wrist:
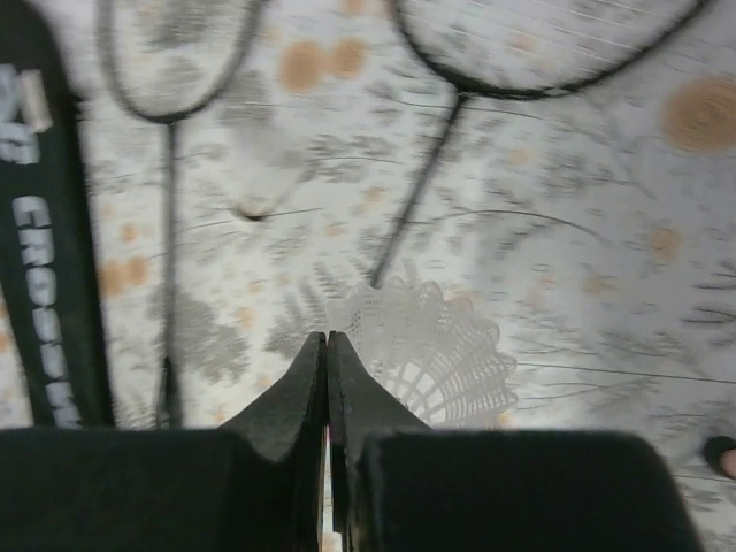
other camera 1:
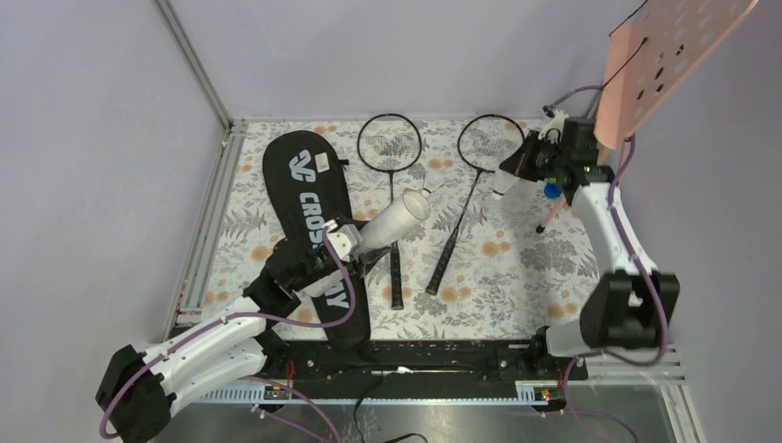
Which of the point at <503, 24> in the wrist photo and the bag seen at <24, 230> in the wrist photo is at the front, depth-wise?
The point at <503, 24> in the wrist photo.
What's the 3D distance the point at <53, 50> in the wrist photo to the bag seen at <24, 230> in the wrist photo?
~20.3 cm.
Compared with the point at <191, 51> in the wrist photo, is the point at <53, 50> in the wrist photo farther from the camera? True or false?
True.
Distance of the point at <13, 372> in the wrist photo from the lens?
~58.0 cm.
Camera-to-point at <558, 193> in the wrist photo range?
~30.1 cm.
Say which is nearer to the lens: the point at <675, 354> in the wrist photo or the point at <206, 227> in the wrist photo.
The point at <675, 354> in the wrist photo.
